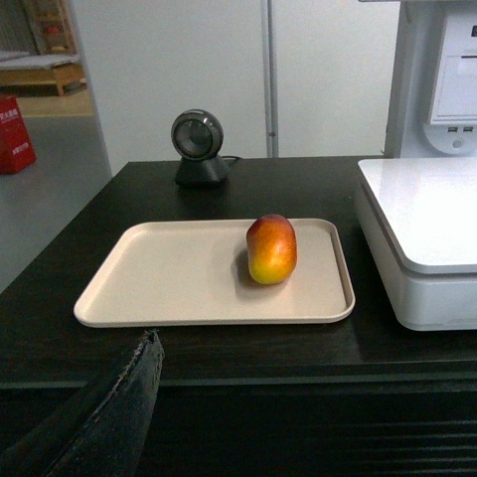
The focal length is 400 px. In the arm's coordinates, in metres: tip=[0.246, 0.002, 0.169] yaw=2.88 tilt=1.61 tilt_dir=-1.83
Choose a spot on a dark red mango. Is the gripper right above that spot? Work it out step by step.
Dark red mango: pixel (272, 249)
Spot straight below the gripper: below the image
Gap right in the image ≈ -0.022 m
Gap up in the image ≈ 0.315 m
Image right, in the arm's axes = (cos(yaw), sin(yaw)) = (cos(2.88), sin(2.88)) = (-0.966, 0.259)
Image up, in the arm's axes = (-sin(yaw), cos(yaw)) = (-0.259, -0.966)
Move = gap right · image right + gap up · image up = -0.022 · (-0.966, 0.259) + 0.315 · (-0.259, -0.966) = (-0.060, -0.310) m
New position = tip + move = (0.246, 0.002) + (-0.060, -0.310) = (0.186, -0.308) m
Length of the move = √((-0.060)² + (-0.310)²) = 0.316 m
Lined up (within 0.02 m)? 0.316 ≥ 0.02, so no
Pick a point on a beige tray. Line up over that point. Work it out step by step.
Beige tray: pixel (177, 283)
Spot straight below the gripper: below the image
Gap right in the image ≈ -0.137 m
Gap up in the image ≈ 0.323 m
Image right, in the arm's axes = (cos(yaw), sin(yaw)) = (cos(2.88), sin(2.88)) = (-0.966, 0.259)
Image up, in the arm's axes = (-sin(yaw), cos(yaw)) = (-0.259, -0.966)
Move = gap right · image right + gap up · image up = -0.137 · (-0.966, 0.259) + 0.323 · (-0.259, -0.966) = (0.049, -0.348) m
New position = tip + move = (0.246, 0.002) + (0.049, -0.348) = (0.295, -0.346) m
Length of the move = √(0.049² + (-0.348)²) = 0.351 m
Lined up already (within 0.02 m)? 0.351 ≥ 0.02, so no
